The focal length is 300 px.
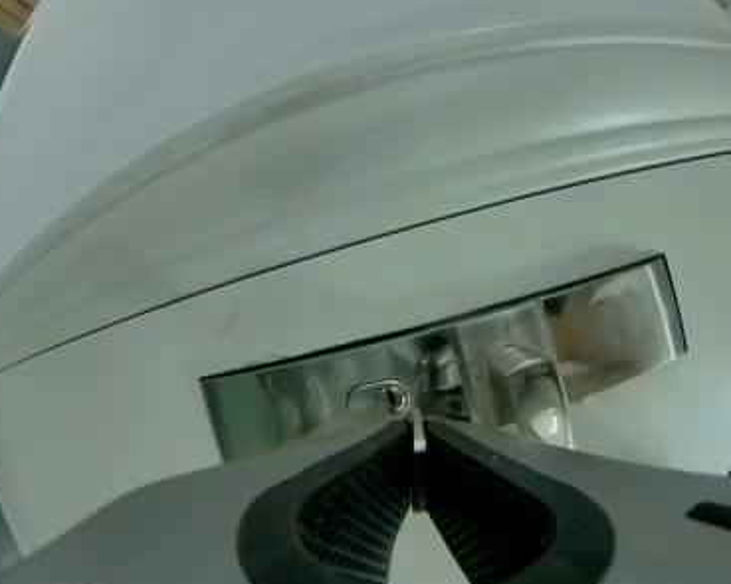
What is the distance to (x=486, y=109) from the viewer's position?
0.15 m

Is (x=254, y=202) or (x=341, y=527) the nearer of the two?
(x=341, y=527)

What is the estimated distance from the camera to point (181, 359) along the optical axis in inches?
7.83

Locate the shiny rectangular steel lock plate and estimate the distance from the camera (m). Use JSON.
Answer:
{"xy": [613, 331], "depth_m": 0.137}

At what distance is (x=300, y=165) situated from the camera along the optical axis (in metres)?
0.17

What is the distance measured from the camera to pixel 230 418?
0.19m

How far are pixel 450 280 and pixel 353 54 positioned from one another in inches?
6.24

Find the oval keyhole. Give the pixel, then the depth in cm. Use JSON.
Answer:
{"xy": [383, 398], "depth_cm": 16.3}

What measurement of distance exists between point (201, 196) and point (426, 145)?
0.15 metres

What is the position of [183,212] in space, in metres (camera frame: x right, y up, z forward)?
(-0.127, 0.053, 0.192)

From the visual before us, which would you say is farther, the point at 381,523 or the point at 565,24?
the point at 565,24

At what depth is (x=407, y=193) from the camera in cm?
16.7

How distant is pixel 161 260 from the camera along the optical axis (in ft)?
0.66

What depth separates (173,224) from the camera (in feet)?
0.64

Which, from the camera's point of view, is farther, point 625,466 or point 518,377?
point 518,377

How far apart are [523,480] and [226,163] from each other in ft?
0.72

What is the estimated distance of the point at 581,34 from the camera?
12.5 cm

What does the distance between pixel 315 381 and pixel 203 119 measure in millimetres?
193

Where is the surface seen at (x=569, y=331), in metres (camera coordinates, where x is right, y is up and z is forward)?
(0.113, -0.023, 0.143)
